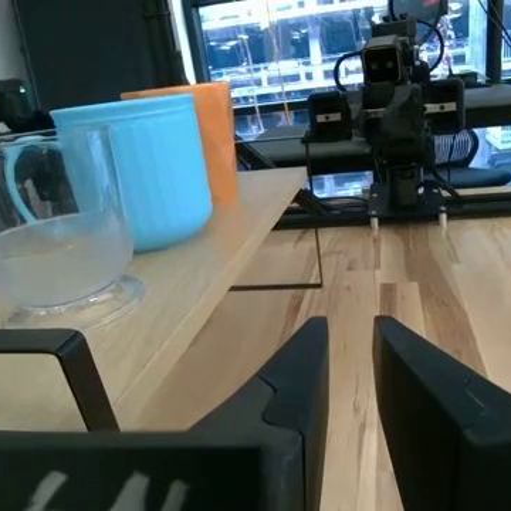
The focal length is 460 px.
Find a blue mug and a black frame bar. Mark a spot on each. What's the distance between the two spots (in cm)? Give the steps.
Blue mug: at (154, 128), depth ≈ 26.6 cm
Black frame bar: at (58, 342), depth ≈ 13.1 cm
Difference across the image ≈ 10.1 cm
Depth difference = 26.6 − 13.1 = 13.5 cm
Total distance = √(difference across the image² + depth difference²) = √(10.1² + 13.5²) = 16.9 cm
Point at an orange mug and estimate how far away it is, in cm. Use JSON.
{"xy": [210, 92], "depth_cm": 35.9}
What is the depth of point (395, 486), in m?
0.286
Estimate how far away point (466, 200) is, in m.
0.769
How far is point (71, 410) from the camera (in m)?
0.152
